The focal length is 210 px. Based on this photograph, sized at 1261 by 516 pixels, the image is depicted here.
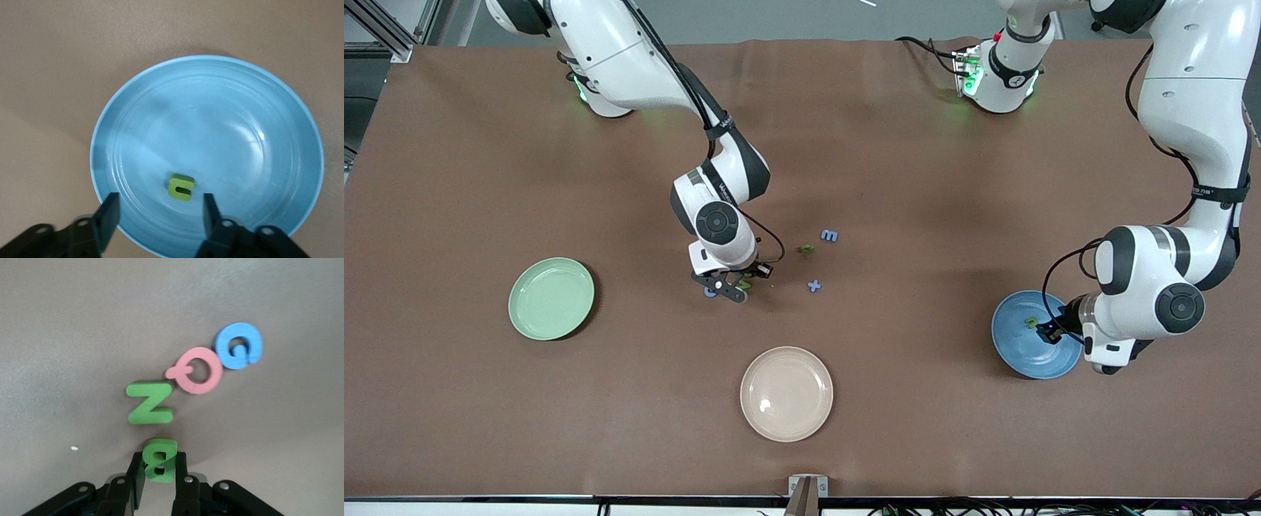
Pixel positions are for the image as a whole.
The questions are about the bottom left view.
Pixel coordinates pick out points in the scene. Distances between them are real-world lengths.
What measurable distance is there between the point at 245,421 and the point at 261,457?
36 mm

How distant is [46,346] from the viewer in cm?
14.4

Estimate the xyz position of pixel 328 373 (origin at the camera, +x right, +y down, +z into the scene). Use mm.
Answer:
(120, -11, 159)

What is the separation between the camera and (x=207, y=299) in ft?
0.466

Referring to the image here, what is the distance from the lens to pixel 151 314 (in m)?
0.142

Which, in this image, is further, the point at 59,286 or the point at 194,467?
the point at 194,467

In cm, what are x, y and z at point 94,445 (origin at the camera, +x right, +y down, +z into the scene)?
(-6.2, 4.5, 16.3)

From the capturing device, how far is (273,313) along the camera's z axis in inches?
5.76

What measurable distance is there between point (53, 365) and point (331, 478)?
24.5 cm

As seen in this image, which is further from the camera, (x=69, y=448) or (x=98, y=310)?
(x=69, y=448)

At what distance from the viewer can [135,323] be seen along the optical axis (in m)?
0.143

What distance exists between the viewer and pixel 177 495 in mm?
102

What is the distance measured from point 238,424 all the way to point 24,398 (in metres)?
0.163

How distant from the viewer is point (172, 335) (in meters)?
0.147

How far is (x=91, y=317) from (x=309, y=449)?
0.200 m

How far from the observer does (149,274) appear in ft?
0.448
